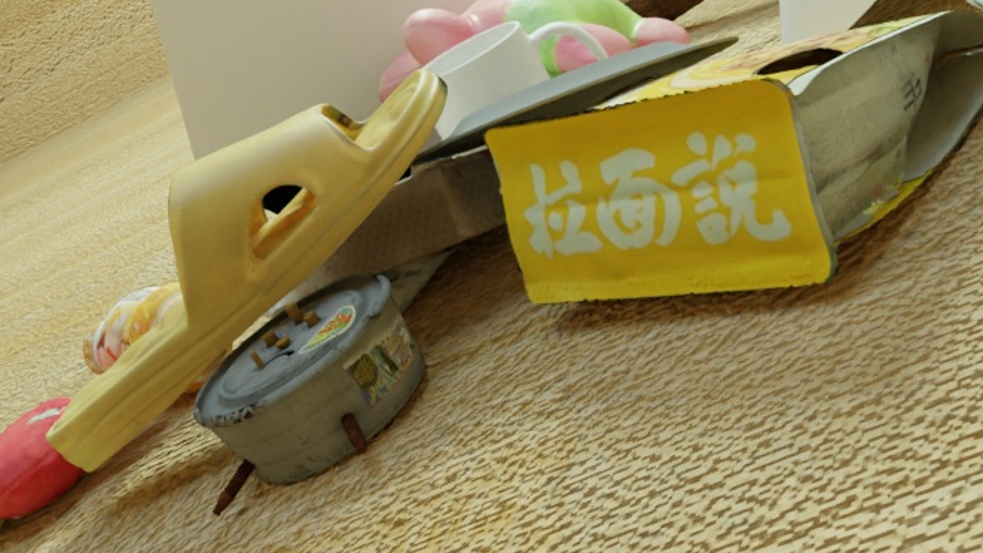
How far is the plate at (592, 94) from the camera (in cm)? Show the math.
Edges: (417, 154), (734, 42)
Actual size ≈ 17.1 cm
Size in pixels = √((734 − 417)² + (154 − 42)²) = 336 px
Focal length ≈ 1360 px
Distance = focal length × actual size ÷ size in pixels = 1360 × 17.1 ÷ 336 = 69.2 cm
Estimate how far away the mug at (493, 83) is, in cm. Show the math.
Edges: (418, 158), (607, 53)
Actual size ≈ 12.9 cm
Size in pixels = √((607 − 418)² + (158 − 53)²) = 216 px
Distance = focal length × actual size ÷ size in pixels = 1360 × 12.9 ÷ 216 = 81.2 cm
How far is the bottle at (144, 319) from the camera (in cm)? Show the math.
Edges: (91, 371), (205, 371)
Actual size ≈ 6.8 cm
Size in pixels = 205 − 91 = 114 px
Distance = focal length × actual size ÷ size in pixels = 1360 × 6.8 ÷ 114 = 81.1 cm
